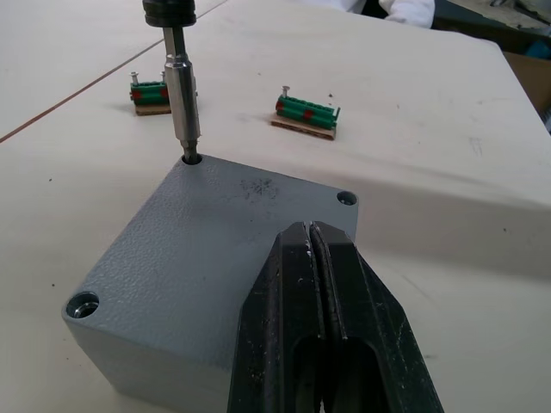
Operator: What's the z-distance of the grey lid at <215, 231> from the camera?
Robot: ~10.9 centimeters
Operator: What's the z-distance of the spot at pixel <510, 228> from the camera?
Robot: ~21.2 centimeters
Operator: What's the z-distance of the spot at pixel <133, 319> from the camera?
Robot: ~8.6 centimeters
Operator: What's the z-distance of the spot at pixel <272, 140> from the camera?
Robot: ~24.6 centimeters
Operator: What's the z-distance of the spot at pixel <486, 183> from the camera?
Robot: ~24.3 centimeters
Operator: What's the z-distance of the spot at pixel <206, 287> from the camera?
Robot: ~9.5 centimeters
